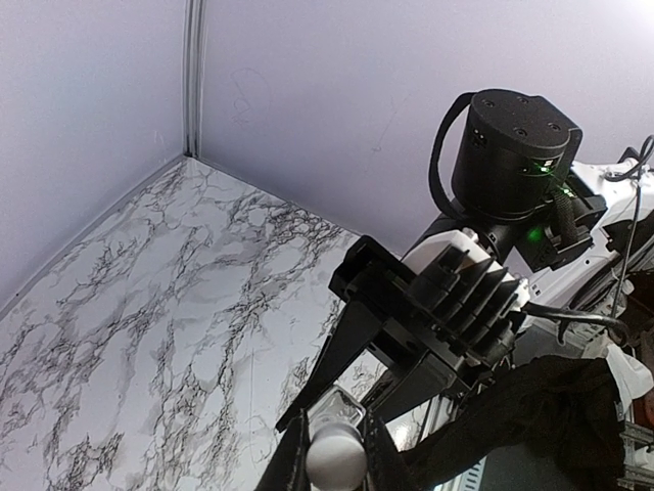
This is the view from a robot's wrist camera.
How far back from the lens is point (74, 130)? Give it in cm. Digits only.
=> 46.2
Tell me how far into the scene point (165, 422) sits, measured from the camera. Give it in cm. Digits only.
=> 40.3
Tell me the distance from the viewpoint to point (145, 452). Give it in cm. Digits only.
=> 36.7
So which is further, point (368, 446) or point (425, 409)?
=> point (425, 409)
Is point (40, 284) or point (161, 212) the nearer one?
=> point (40, 284)
